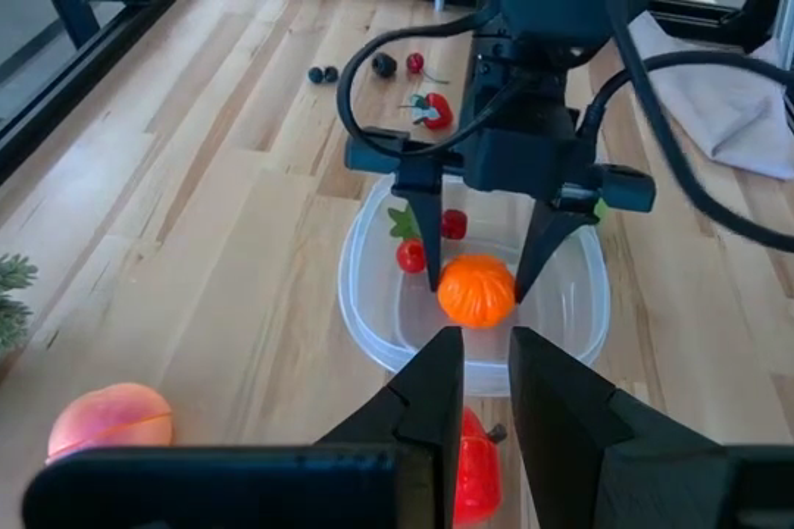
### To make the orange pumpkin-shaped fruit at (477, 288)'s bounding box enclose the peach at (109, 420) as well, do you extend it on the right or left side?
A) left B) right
A

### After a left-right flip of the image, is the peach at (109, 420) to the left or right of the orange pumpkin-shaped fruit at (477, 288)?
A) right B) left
A

